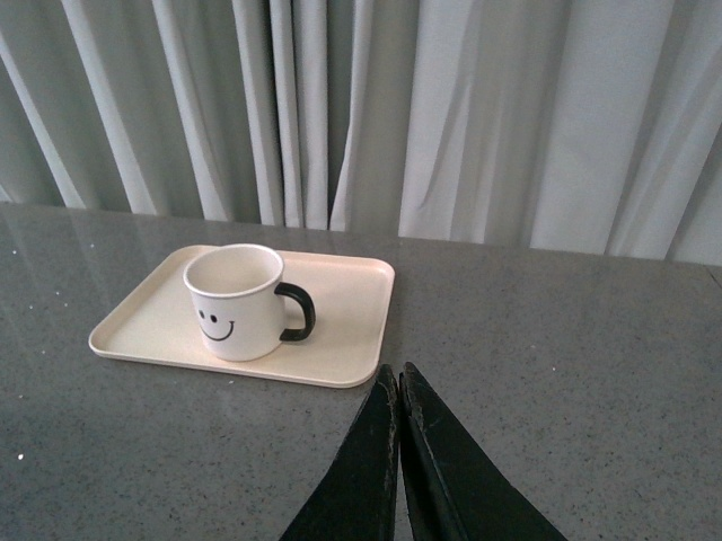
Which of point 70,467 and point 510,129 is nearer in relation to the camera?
point 70,467

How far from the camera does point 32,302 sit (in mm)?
543

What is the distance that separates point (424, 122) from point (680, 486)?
0.446 meters

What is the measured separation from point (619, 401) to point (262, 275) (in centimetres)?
36.3

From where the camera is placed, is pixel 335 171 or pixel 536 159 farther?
pixel 335 171

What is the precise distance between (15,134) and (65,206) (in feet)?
0.442

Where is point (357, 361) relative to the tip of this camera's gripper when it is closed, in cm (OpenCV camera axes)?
(-1.2, 6.3, 35.1)

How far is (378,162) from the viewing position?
640 millimetres

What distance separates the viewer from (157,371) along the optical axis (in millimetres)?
443

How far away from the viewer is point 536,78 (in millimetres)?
531

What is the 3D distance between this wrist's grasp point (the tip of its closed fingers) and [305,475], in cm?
28.4

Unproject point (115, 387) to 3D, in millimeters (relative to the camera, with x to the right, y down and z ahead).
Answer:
(-234, 106, 425)

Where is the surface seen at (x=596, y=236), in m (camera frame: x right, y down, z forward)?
(0.319, -0.054, 0.606)

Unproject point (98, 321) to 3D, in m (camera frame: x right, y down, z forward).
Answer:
(-0.301, 0.053, 0.511)

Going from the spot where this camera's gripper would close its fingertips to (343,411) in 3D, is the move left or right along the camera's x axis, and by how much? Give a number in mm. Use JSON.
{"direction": "left", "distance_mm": 24}

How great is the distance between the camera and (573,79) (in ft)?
1.660

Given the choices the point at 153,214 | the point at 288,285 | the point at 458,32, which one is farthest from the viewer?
the point at 153,214

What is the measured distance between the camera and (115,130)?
0.668m

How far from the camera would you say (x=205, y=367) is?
1.423 feet

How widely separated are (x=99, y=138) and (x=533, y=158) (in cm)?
66.7

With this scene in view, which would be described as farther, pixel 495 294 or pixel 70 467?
pixel 495 294

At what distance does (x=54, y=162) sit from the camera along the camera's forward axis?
733 millimetres

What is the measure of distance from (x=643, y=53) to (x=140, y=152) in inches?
26.76

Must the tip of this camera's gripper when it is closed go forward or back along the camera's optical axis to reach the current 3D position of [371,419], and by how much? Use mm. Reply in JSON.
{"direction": "back", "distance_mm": 22}

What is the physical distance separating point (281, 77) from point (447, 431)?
0.585m

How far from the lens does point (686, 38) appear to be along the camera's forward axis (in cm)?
46.3

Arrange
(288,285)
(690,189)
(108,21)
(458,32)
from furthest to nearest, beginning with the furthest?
(108,21) → (690,189) → (458,32) → (288,285)
